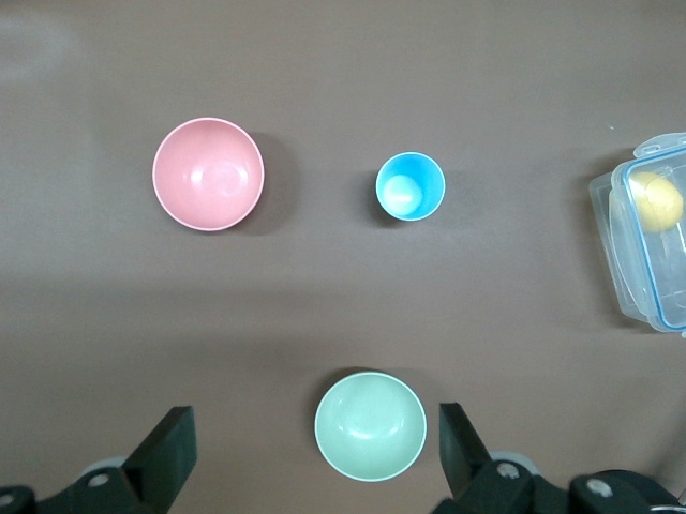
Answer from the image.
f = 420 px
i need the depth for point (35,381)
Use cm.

Approximately 55.5 cm.

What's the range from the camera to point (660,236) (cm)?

Approximately 47.5 cm.

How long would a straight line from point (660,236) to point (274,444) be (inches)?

Approximately 21.3 in.

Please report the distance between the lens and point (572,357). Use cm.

Approximately 54.1 cm.

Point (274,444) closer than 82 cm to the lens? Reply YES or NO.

YES.

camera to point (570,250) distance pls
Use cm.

Approximately 53.8 cm.

